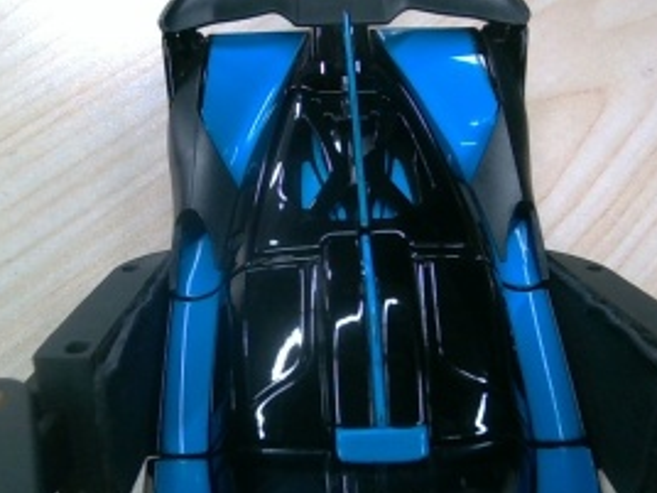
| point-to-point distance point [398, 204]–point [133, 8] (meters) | 0.108 |
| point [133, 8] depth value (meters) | 0.145 |
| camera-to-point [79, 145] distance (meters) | 0.125 |
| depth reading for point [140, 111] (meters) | 0.131 |
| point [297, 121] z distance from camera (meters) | 0.086 |
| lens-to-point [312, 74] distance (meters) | 0.088 |
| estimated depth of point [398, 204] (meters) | 0.083 |
